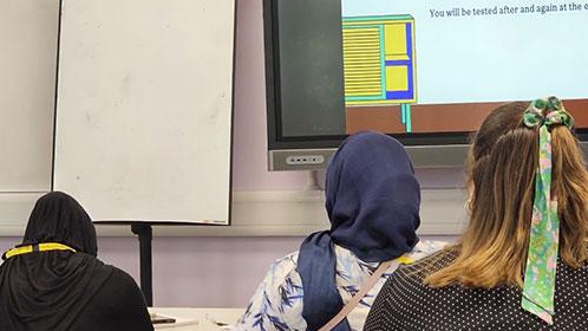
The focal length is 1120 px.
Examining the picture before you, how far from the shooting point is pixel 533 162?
68.0 inches

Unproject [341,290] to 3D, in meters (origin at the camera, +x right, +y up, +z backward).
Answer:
(0.11, -0.28, -2.50)

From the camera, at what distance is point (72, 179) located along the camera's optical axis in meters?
4.80

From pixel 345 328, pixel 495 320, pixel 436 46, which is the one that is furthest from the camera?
pixel 436 46

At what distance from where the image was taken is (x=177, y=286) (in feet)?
16.7

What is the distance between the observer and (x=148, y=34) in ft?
15.6

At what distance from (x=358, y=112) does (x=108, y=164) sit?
3.56 ft

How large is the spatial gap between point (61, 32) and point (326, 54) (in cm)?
116

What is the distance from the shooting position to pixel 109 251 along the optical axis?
5.14 m

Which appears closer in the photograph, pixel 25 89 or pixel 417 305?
pixel 417 305

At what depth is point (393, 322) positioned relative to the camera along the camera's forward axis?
1.76 metres

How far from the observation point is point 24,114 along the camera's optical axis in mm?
5119

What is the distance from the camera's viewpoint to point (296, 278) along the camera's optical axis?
2.51m

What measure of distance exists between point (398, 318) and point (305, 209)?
314 centimetres

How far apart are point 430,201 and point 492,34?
747 millimetres

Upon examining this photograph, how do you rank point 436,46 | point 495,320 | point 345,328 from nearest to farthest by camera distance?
1. point 495,320
2. point 345,328
3. point 436,46

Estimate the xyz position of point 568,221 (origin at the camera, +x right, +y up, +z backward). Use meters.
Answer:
(0.42, -0.08, -1.72)

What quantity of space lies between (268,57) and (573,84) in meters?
1.24

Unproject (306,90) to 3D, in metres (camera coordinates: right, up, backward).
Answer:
(0.05, 0.31, -4.70)

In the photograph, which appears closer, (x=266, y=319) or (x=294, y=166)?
(x=266, y=319)

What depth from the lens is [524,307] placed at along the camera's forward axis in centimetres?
166

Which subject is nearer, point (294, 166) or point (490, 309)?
point (490, 309)

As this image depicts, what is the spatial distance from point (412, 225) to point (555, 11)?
7.50 ft
